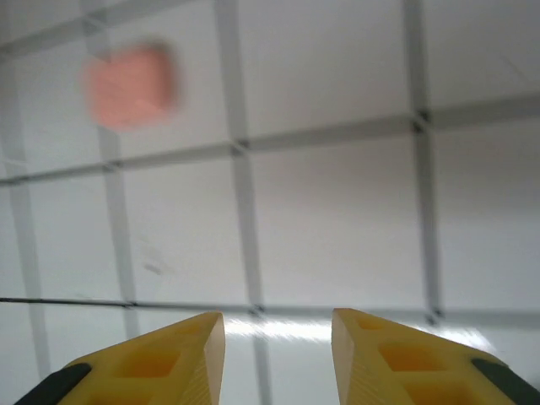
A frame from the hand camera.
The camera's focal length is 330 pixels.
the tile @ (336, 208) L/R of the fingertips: Right.
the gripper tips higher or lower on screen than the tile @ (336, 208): Lower.
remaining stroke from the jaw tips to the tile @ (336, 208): 0.09 meters.
